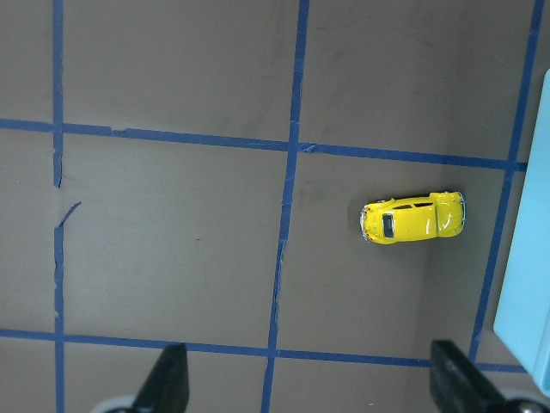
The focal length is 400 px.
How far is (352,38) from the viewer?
15.80 inches

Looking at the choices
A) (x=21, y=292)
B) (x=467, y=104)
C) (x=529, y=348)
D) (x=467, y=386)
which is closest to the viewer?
(x=467, y=386)

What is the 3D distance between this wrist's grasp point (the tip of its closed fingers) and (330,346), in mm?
329

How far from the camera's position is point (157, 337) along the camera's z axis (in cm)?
46.1

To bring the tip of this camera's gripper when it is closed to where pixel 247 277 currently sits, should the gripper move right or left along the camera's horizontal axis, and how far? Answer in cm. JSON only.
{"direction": "left", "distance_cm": 4.7}

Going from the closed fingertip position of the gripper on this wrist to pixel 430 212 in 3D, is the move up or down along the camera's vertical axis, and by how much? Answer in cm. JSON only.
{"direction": "up", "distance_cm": 5.1}

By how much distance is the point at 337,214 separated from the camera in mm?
437

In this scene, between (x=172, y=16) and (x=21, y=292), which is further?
(x=21, y=292)

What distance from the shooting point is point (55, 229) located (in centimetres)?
43.4

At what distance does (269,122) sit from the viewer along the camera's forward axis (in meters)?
0.416

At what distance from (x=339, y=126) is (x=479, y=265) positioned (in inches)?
8.84

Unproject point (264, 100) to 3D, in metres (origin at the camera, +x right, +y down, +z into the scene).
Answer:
(-0.017, -0.107, 0.411)

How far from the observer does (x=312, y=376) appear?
47.4cm

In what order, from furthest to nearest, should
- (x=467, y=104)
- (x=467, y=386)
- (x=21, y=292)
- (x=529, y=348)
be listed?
1. (x=21, y=292)
2. (x=467, y=104)
3. (x=529, y=348)
4. (x=467, y=386)

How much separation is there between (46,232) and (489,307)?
506 millimetres

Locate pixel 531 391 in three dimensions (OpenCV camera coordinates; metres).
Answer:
(0.307, 0.229, 0.482)

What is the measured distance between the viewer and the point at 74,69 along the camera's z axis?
0.402 metres

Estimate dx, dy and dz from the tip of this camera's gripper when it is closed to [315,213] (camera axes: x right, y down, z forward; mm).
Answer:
(28, -49, 277)

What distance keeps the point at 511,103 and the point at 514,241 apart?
0.482ft

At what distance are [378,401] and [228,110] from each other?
1.264ft

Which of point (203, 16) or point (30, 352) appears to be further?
point (30, 352)

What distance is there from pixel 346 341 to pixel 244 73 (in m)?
0.321

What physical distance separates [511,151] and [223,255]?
333 mm

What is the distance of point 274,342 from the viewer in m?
0.464

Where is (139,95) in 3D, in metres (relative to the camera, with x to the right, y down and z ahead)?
(-0.144, -0.111, 0.408)

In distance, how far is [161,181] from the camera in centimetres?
42.6
